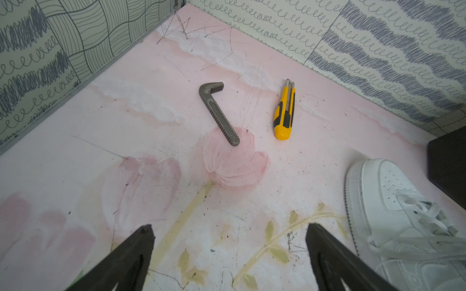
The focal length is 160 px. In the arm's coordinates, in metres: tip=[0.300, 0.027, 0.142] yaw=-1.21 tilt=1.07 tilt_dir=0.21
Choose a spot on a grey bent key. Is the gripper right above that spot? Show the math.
Grey bent key: at (209, 88)
Where the gripper would land: (203, 245)
Error right in the picture ≈ -0.013 m, after correcting for the viewing angle (in raw pixels, the point is right of the landing spot)
Error up in the picture ≈ 0.226 m
Picture right, in the arm's axes = (cos(yaw), sin(yaw)) = (cos(-1.21), sin(-1.21)) = (0.353, -0.936)
Picture up, in the arm's axes = (-sin(yaw), cos(yaw)) = (0.936, 0.353)
Move = error right × picture right + error up × picture up = -0.013 × (0.353, -0.936) + 0.226 × (0.936, 0.353) = (0.207, 0.092) m
Target = tip + move = (0.300, 0.027) + (0.207, 0.092) = (0.507, 0.119) m
Length of the move = √(0.207² + 0.092²) = 0.227 m
Lined up (within 0.02 m)? 0.227 ≥ 0.02, so no
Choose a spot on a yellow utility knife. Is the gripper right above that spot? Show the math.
Yellow utility knife: at (285, 108)
Where the gripper would land: (203, 245)
Error right in the picture ≈ 0.137 m
Error up in the picture ≈ 0.216 m
Picture right, in the arm's axes = (cos(yaw), sin(yaw)) = (cos(-1.21), sin(-1.21)) = (0.353, -0.936)
Picture up, in the arm's axes = (-sin(yaw), cos(yaw)) = (0.936, 0.353)
Move = error right × picture right + error up × picture up = 0.137 × (0.353, -0.936) + 0.216 × (0.936, 0.353) = (0.251, -0.052) m
Target = tip + move = (0.300, 0.027) + (0.251, -0.052) = (0.551, -0.025) m
Length of the move = √(0.251² + (-0.052)²) = 0.256 m
Lined up (within 0.02 m)? 0.256 ≥ 0.02, so no
